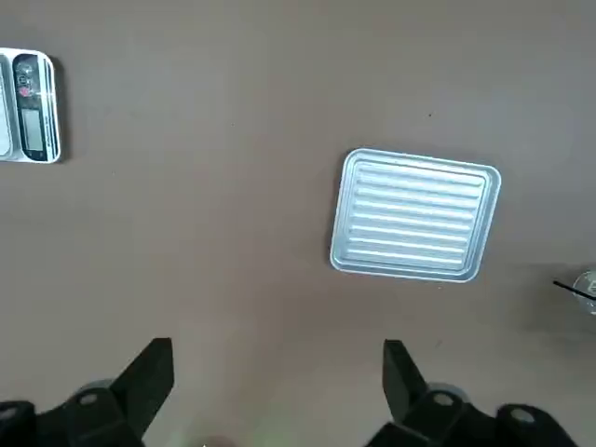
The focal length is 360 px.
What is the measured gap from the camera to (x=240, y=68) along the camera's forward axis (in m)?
0.52

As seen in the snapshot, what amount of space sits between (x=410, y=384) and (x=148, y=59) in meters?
0.55

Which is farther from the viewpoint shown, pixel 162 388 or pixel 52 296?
pixel 52 296

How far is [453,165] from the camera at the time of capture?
56.5cm

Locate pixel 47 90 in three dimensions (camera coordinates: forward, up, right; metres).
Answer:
(0.496, 0.191, -0.348)

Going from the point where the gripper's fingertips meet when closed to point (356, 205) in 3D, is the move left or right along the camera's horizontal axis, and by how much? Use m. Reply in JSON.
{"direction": "right", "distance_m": 0.097}

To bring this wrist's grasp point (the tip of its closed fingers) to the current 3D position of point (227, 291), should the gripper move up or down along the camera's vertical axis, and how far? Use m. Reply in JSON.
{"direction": "down", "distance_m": 0.053}

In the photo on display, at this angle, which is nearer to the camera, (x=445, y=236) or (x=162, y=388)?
(x=162, y=388)

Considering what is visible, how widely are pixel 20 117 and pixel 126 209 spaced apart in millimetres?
185

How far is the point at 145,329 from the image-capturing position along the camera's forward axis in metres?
0.60

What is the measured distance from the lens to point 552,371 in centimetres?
68.4

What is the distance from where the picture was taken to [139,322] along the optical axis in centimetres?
60.1

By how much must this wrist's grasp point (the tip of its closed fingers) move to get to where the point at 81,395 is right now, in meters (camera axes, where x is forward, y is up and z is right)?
(-0.060, 0.006, -0.051)

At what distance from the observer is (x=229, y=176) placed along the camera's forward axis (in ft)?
1.81

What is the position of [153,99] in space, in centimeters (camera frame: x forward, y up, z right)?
(51.7, 18.6, -21.1)

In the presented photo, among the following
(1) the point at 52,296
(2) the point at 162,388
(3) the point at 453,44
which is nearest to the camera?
(2) the point at 162,388

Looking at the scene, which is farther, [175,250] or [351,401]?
[351,401]

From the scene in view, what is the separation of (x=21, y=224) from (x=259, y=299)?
383 mm

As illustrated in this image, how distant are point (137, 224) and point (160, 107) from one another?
182 mm

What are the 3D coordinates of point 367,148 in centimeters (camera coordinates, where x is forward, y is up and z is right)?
(55.6, 12.3, 10.4)

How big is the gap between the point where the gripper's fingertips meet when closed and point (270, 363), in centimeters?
51.9

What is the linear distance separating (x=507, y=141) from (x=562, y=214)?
16.6 centimetres

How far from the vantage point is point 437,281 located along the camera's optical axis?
62.1cm

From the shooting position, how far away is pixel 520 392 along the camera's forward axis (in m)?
0.69

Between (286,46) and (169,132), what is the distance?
211mm

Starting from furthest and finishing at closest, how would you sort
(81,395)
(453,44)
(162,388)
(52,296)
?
(52,296) → (453,44) → (162,388) → (81,395)

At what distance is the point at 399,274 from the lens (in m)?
0.60
